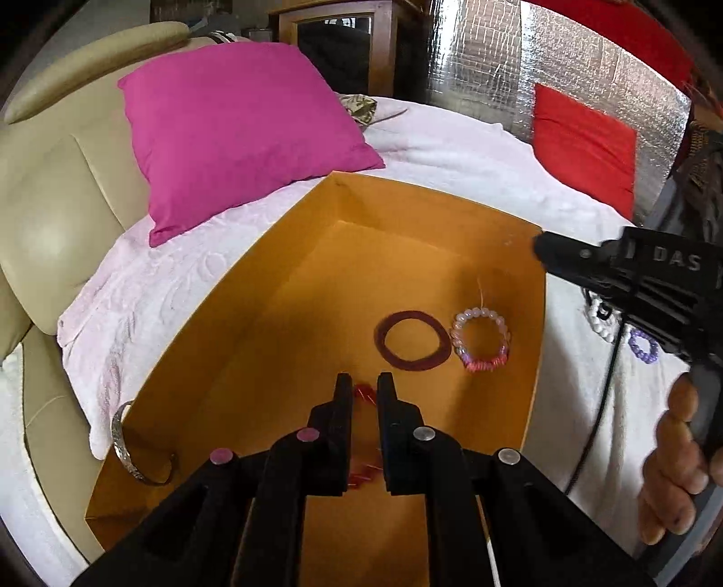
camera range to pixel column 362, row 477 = 5.8 in
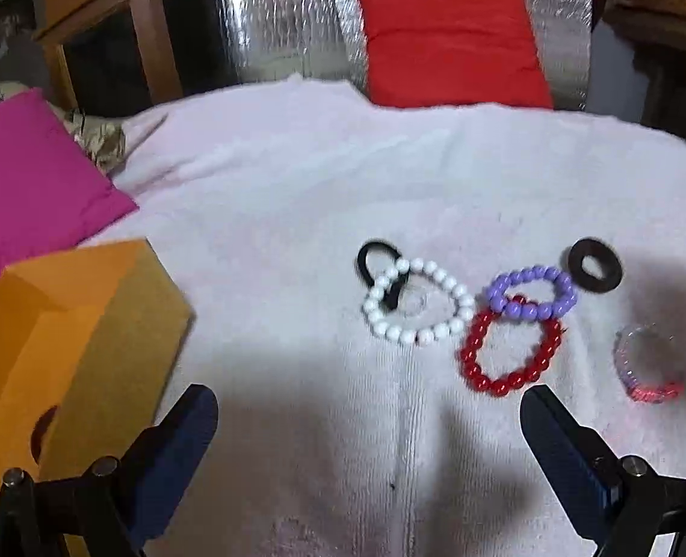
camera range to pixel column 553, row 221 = 10.3 in
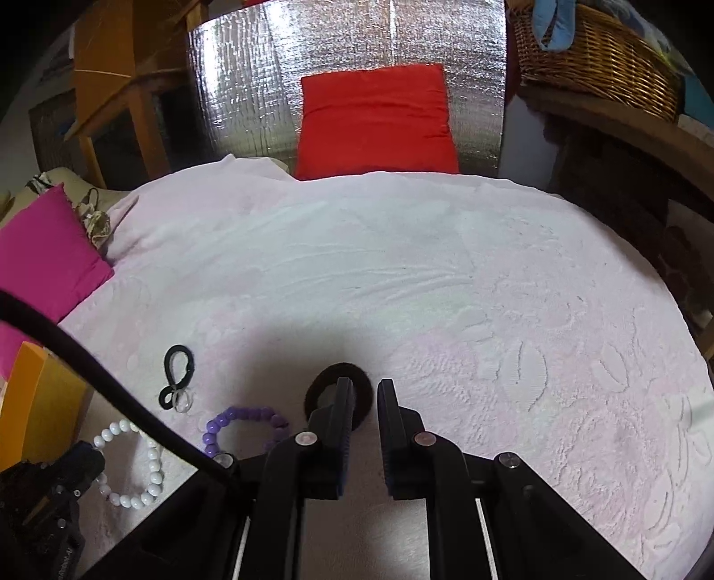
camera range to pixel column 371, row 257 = 11.0 in
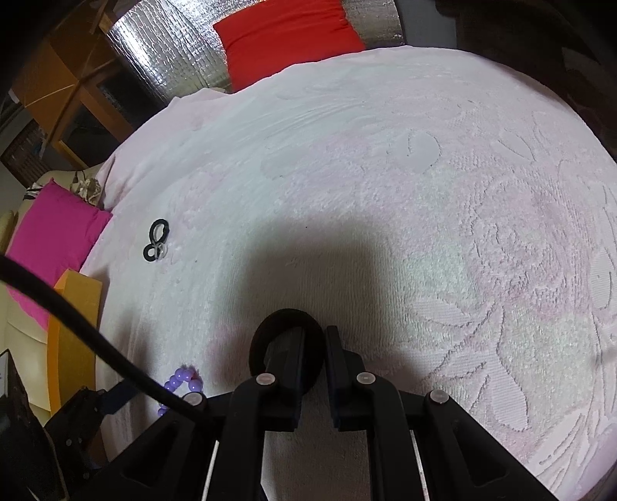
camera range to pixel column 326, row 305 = 5.1 in
